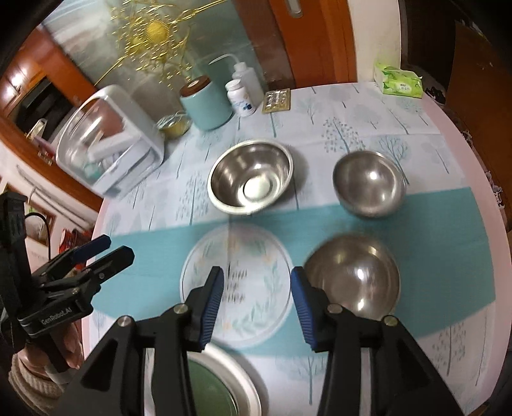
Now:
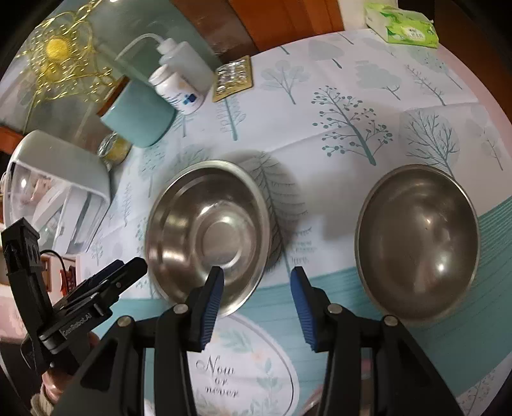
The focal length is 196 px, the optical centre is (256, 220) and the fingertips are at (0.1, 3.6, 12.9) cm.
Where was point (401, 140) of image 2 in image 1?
[370, 148]
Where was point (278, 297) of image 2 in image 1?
[288, 217]
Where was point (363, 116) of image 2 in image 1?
[350, 135]
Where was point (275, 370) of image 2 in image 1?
[279, 270]
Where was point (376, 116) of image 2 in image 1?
[358, 135]
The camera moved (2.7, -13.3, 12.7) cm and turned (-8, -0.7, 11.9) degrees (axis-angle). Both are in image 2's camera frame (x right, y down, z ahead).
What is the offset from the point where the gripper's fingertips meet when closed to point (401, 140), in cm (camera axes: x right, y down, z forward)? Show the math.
In image 1: (370, 148)
Lens distortion: too large to triangulate
Depth by eye ~ 15.5 cm
Right of the camera ~ 15.5 cm
Down from the camera ~ -8.7 cm
From the fingertips = (right, down, depth) - fingertips = (15.5, -8.7, 15.5) - (0.1, 3.6, 12.9) = (15.4, -12.3, 2.6) cm
Is that point where the fingertips would close? no
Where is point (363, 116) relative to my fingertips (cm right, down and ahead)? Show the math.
In image 1: (350, 135)
Lens distortion: too large to triangulate
Depth by eye ~ 17.6 cm
Right of the camera ~ 12.1 cm
Down from the camera ~ -11.9 cm
From the fingertips = (right, down, depth) - fingertips = (12.1, -11.9, 17.6) - (0.1, 3.6, 12.9) = (12.0, -15.5, 4.7) cm
Is that point where the fingertips would close? no
